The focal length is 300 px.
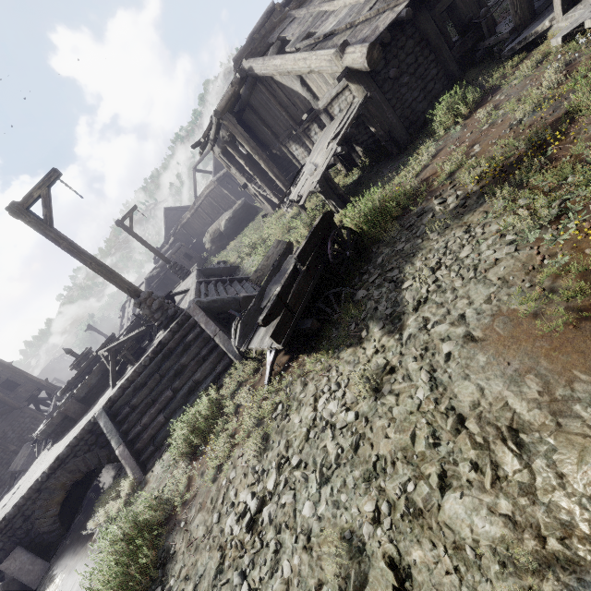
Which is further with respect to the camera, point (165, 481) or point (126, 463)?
point (126, 463)

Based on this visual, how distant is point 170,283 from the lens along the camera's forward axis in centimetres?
2919

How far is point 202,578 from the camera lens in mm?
3658

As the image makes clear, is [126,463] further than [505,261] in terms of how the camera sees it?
Yes

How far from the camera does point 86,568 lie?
609cm

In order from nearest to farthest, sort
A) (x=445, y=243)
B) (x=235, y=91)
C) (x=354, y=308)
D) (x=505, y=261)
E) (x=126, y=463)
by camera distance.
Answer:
(x=505, y=261) → (x=445, y=243) → (x=354, y=308) → (x=126, y=463) → (x=235, y=91)

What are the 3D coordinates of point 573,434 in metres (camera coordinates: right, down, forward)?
(1.95, 0.97, 2.07)

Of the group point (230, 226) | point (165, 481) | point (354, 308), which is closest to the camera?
point (354, 308)

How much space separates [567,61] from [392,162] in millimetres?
4032

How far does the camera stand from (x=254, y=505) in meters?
3.76

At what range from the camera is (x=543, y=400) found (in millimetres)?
2324

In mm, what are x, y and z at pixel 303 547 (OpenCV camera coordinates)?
(79, 2531, 2973)

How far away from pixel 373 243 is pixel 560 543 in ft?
17.0

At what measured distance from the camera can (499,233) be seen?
3789 mm

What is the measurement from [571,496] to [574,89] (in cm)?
531

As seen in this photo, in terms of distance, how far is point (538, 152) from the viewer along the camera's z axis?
14.1 feet

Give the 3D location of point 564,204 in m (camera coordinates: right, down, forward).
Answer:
(3.07, -1.04, 3.37)

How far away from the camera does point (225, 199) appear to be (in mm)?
35094

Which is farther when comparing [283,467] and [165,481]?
[165,481]

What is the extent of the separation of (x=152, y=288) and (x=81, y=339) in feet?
208

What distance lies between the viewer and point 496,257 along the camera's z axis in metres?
3.61

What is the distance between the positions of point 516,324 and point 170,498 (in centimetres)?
614

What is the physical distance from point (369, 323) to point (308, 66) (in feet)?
29.1
